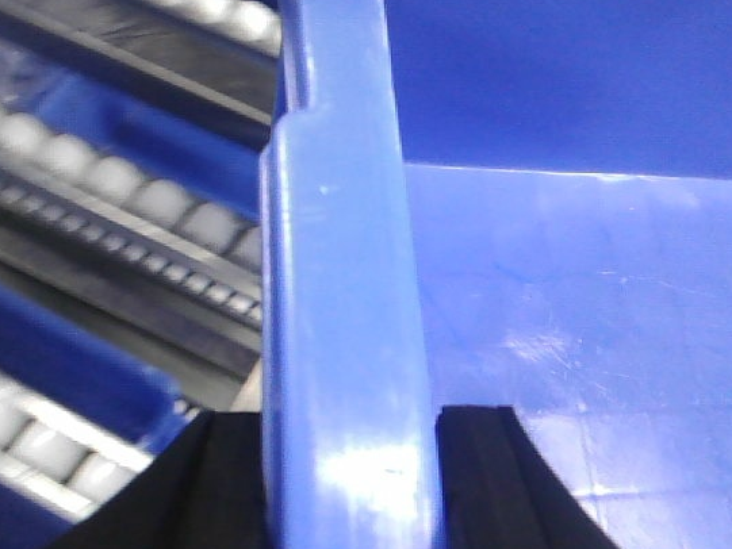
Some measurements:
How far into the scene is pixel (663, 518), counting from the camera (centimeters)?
About 28.3 centimeters.
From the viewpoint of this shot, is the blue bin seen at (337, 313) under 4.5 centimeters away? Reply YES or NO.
NO
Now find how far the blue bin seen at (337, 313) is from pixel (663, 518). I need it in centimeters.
It's about 24.1 centimeters.
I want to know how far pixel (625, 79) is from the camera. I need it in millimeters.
Around 268 millimeters.
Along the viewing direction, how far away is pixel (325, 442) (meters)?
0.089 meters or so.
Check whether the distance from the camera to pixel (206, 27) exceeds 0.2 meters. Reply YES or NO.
YES
